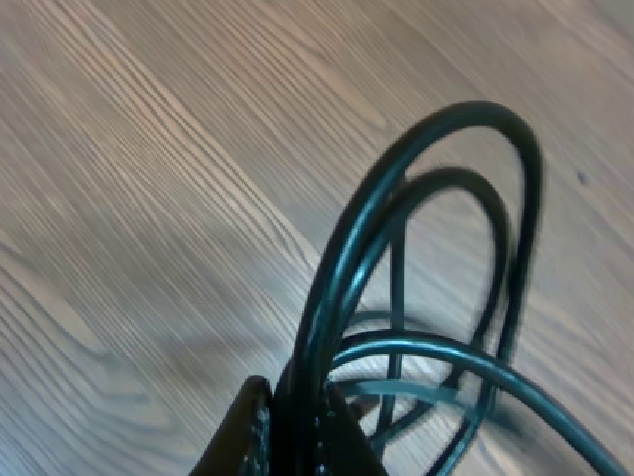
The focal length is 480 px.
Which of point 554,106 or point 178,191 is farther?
point 554,106

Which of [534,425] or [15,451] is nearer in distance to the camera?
[15,451]

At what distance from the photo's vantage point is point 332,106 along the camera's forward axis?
403 millimetres

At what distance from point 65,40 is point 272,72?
0.548ft

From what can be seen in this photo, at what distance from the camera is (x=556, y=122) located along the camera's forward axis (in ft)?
1.449

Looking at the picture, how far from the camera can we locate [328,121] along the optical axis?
399mm

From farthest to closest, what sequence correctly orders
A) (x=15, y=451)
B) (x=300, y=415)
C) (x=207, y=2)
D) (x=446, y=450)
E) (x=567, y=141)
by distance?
(x=567, y=141) > (x=207, y=2) > (x=446, y=450) > (x=15, y=451) > (x=300, y=415)

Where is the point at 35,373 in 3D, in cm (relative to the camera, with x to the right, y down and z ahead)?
(-19.4, 9.4, 32.1)

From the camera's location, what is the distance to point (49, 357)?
324 mm

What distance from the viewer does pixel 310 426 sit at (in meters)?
0.083

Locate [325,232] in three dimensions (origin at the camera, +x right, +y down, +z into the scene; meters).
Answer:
(0.006, -0.004, 0.379)

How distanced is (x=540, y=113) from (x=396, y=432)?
307 millimetres

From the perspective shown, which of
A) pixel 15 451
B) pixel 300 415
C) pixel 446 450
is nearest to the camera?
pixel 300 415

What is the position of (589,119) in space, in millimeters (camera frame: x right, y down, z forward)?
(252, -110, 449)

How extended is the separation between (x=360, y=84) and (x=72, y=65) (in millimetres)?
235

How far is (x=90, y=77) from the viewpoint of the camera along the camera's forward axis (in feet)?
1.210

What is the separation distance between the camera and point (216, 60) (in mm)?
391

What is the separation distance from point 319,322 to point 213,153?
310 mm

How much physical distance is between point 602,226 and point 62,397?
45.7 cm

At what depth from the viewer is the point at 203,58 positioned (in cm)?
39.0

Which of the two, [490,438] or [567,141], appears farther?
[567,141]

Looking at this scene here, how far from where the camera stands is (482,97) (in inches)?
17.00

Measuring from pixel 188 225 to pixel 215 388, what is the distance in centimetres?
12.2
